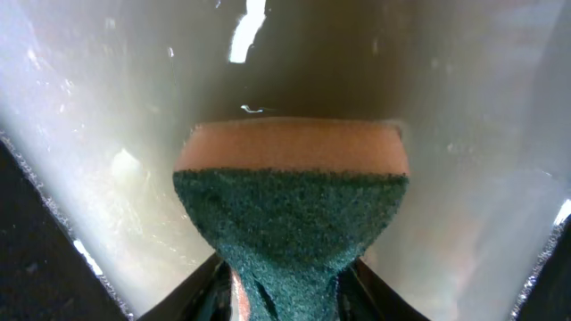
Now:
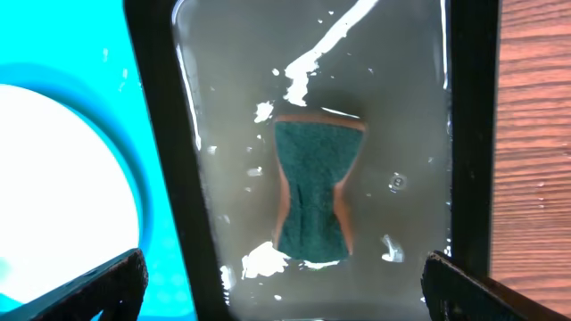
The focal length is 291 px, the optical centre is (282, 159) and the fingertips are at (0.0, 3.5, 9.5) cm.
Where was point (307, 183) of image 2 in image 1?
[279, 291]
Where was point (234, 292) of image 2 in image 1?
out of view
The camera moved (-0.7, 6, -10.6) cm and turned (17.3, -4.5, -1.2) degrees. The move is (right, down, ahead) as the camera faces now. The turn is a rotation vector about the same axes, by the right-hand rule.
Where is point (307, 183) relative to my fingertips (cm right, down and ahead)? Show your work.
In image 1: (279, 291)
Lens distortion: small
Without the rotation = (279, 291) rotated by (-17.3, 4.5, 1.2) degrees = (299, 419)
Parallax in y = 419 - 183 = 236 px
Pixels from centre = 419 - 159 = 260 px
Depth = (focal length · move down - pixels from centre · move ahead) / parallax = (291 · 6 - 260 · (-10.6)) / 236 = (1746 - (-2756)) / 236 = 4502 / 236 = 19.1 cm
Right of the camera = (x - centre x) · depth / focal length = (307 - 282) · 19.1 / 291 = 1.6 cm
Down from the camera = (y - centre y) · depth / focal length = (183 - 159) · 19.1 / 291 = 1.6 cm
From the fingertips = (right, down, depth) - fingertips = (1.6, 1.6, 19.1) - (0.0, 3.5, 9.5) = (1.6, -1.9, 9.6) cm
Between the fingers? no
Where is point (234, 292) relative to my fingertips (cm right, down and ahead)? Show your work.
In image 1: out of view, so can't triangulate
Estimated depth ≈ 23.8 cm
Right of the camera = (x - centre x) · depth / focal length = (234 - 282) · 23.8 / 291 = -3.9 cm
Down from the camera = (y - centre y) · depth / focal length = (292 - 159) · 23.8 / 291 = 10.9 cm
From the fingertips = (right, down, depth) - fingertips = (-3.9, 10.9, 23.8) - (0.0, 3.5, 9.5) = (-3.9, 7.4, 14.3) cm
Between the fingers? no
